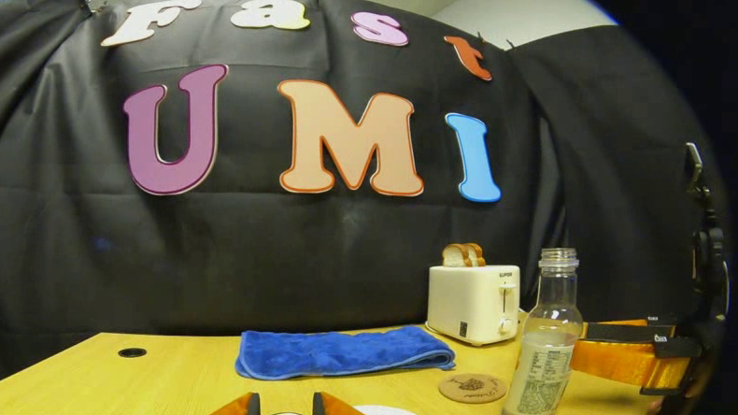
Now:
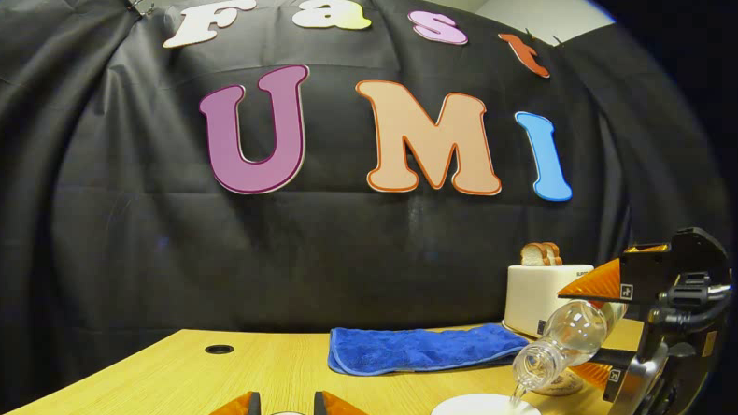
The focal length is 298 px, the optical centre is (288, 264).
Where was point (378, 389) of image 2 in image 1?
[285, 394]
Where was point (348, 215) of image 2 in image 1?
[262, 216]
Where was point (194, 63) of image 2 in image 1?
[125, 62]
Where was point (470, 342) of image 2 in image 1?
[382, 345]
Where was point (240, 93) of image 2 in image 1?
[162, 93]
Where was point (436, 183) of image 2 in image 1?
[353, 184]
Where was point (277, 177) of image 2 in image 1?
[190, 177]
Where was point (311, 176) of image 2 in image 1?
[225, 176]
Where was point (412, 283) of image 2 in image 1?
[327, 285]
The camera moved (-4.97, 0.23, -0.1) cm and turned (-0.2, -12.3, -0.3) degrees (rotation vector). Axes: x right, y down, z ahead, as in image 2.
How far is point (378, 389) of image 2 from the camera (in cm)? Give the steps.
Match in image 1: (285, 394)
Lens distortion: too large to triangulate
Depth by eye ≈ 32.2 cm
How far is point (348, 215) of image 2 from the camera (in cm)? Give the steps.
Match in image 1: (262, 216)
Lens distortion: too large to triangulate
Depth by eye ≈ 59.2 cm
